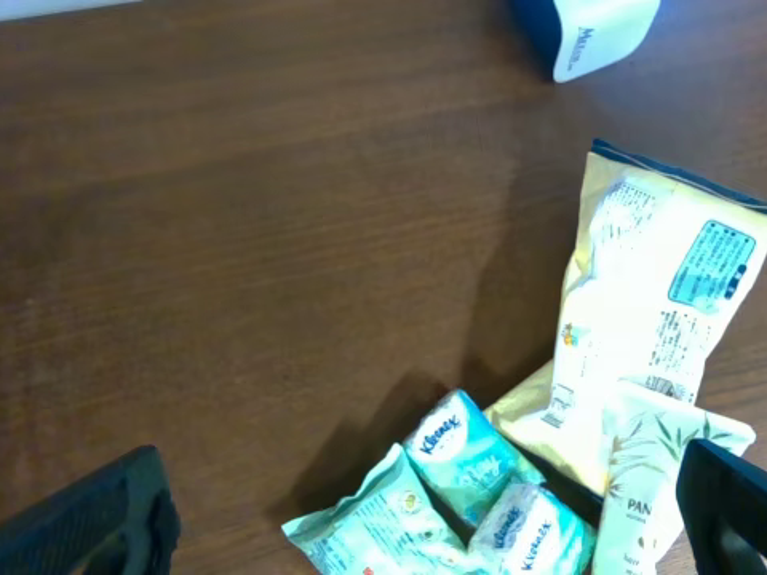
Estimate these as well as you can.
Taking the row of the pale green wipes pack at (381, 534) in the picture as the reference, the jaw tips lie above it.
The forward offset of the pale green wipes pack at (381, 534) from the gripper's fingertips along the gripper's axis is 13cm.
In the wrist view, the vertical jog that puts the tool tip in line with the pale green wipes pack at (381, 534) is 18cm down.
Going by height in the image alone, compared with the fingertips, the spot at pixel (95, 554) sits lower.
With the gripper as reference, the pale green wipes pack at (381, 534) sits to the left.
